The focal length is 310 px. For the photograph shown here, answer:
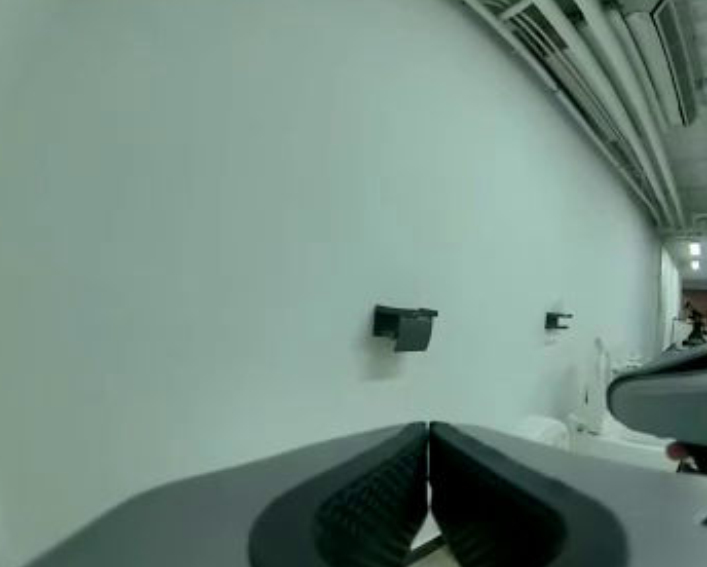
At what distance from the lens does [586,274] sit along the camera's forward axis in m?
1.751

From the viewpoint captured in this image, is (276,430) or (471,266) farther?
(471,266)

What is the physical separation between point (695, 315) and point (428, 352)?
627.5cm

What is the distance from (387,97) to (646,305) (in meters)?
4.234

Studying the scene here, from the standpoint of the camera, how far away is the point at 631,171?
84.41 inches

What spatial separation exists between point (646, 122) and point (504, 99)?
1.274m

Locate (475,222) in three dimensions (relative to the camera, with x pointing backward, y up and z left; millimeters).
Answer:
(-1153, 245, -482)

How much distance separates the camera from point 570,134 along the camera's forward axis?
5.339 ft

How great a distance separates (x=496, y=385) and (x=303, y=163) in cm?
118.0

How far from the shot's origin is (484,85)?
3.833 feet

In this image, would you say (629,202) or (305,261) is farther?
(629,202)

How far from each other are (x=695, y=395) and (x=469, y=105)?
135.4 cm

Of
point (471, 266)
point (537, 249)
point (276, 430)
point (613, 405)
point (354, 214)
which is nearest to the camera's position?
point (613, 405)

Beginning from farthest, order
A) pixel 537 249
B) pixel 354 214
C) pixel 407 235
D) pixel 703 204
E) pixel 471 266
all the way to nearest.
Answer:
1. pixel 703 204
2. pixel 537 249
3. pixel 471 266
4. pixel 407 235
5. pixel 354 214

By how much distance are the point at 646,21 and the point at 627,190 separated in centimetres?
219.3

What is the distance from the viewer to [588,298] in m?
1.779

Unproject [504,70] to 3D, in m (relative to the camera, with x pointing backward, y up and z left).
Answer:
(-1.251, 1.101, -0.722)

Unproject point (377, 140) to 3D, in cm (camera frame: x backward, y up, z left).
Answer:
(-92.0, 44.9, -6.2)

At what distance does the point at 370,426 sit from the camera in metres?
0.945

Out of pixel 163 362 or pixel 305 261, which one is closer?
pixel 163 362

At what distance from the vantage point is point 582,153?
173.1cm

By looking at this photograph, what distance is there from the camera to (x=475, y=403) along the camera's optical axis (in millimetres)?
1184

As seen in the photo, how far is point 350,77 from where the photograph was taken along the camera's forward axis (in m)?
0.863
